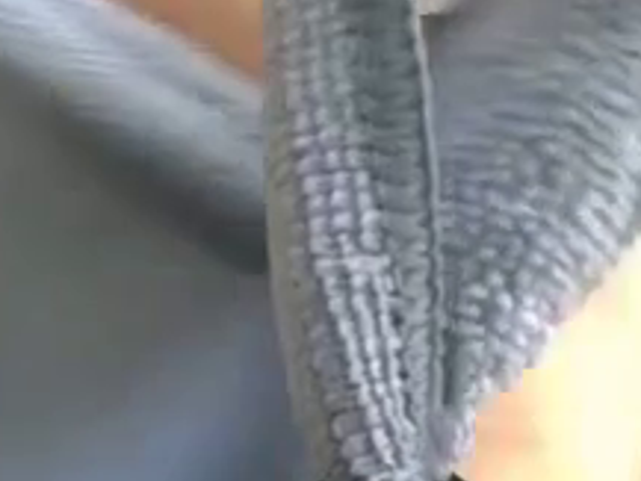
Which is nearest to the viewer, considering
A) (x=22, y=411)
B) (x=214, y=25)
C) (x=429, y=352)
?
(x=429, y=352)

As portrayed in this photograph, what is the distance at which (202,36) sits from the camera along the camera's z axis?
0.730 feet

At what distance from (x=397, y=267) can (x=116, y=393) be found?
0.117 metres

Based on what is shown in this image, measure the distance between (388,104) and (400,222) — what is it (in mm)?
13

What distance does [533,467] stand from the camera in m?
0.323

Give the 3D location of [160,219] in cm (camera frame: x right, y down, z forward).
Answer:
(-3.2, -0.4, 19.4)

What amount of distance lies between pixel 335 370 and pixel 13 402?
124 mm

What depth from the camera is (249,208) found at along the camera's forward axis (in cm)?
19.1

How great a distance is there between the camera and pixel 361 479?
85 millimetres

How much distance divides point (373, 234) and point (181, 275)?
105mm

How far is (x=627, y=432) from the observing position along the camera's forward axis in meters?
0.350

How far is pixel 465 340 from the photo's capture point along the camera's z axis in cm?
10.1

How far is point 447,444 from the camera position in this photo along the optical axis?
0.095 metres

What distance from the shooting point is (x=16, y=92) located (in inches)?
7.19

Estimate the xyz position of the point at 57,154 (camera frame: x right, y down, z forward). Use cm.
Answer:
(-5.1, -1.6, 18.8)

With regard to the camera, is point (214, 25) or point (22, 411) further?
point (214, 25)

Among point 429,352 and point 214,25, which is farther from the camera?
point 214,25

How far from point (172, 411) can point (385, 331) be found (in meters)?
0.116

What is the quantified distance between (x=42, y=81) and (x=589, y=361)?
8.62 inches

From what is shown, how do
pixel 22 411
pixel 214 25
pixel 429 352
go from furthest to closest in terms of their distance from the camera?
pixel 214 25
pixel 22 411
pixel 429 352

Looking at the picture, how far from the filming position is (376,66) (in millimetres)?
102

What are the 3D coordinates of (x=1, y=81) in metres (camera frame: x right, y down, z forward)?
(-0.060, -0.030, 0.181)
